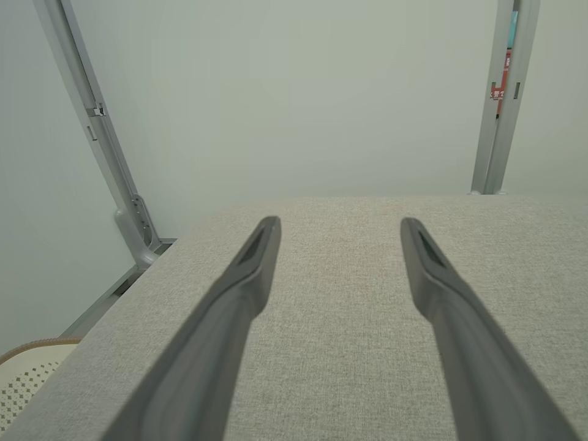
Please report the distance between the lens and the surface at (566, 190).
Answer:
660 mm
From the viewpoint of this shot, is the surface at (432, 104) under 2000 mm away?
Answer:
yes
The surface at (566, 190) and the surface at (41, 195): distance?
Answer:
1200 mm
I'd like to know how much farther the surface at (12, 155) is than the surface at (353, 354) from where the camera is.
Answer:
367 mm
